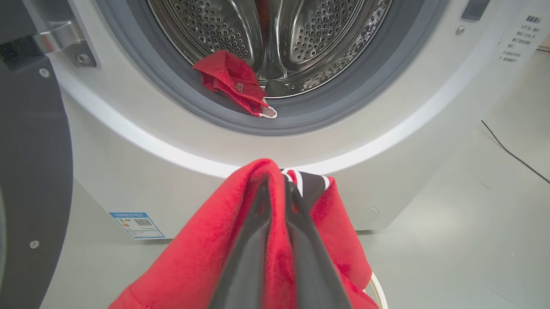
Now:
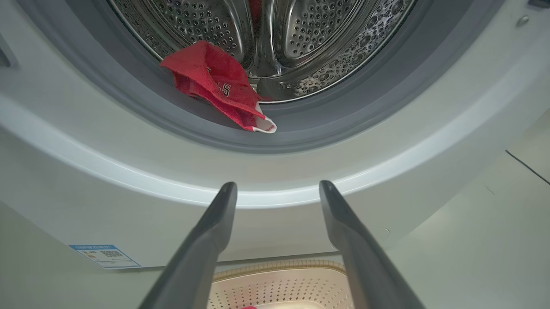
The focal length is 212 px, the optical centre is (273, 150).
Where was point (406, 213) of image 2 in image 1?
[391, 194]
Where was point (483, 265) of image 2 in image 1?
[473, 252]
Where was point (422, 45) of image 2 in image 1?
[385, 51]
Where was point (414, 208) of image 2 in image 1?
[398, 190]
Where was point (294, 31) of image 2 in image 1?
[298, 40]
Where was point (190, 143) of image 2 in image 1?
[213, 126]
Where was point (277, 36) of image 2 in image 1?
[283, 43]
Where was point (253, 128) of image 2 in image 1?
[260, 114]
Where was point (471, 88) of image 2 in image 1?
[428, 83]
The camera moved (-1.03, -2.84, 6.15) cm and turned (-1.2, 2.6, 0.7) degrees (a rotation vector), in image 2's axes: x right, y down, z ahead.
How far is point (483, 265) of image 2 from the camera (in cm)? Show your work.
Match in image 1: (473, 252)
Lens distortion: too large to triangulate
Estimated depth ≈ 43.3 cm
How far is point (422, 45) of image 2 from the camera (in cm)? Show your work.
Match in image 1: (385, 51)
Lens distortion: too large to triangulate
Estimated depth ≈ 16.2 cm
